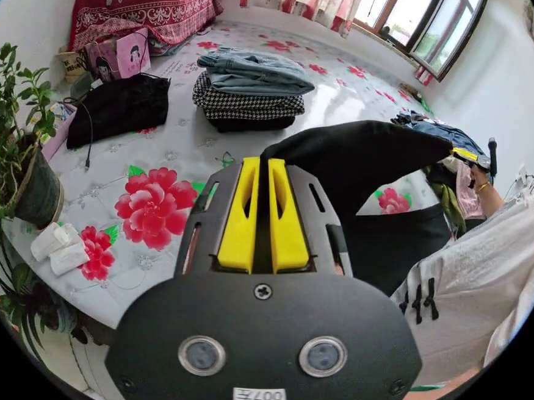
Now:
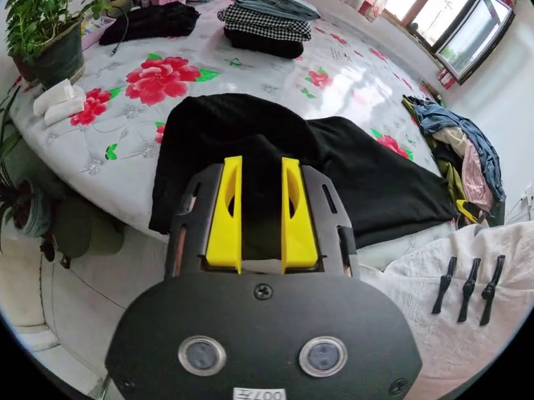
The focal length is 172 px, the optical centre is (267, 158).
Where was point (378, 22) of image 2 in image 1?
[351, 36]
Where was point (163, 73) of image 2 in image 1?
[155, 200]
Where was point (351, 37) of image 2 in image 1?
[328, 59]
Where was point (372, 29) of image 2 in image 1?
[346, 44]
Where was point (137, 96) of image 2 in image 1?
[140, 239]
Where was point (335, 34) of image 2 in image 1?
[313, 63]
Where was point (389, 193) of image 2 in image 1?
[395, 260]
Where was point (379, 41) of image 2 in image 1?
[354, 54]
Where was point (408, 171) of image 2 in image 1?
[410, 224]
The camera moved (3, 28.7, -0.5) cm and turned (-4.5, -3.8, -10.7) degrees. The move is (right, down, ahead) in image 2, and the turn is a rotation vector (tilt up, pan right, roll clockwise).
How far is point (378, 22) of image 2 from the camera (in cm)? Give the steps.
Match in image 1: (351, 36)
Lens distortion: too large to triangulate
Estimated depth ≈ 142.8 cm
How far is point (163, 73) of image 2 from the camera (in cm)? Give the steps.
Match in image 1: (155, 200)
Lens distortion: too large to triangulate
Estimated depth ≈ 43.9 cm
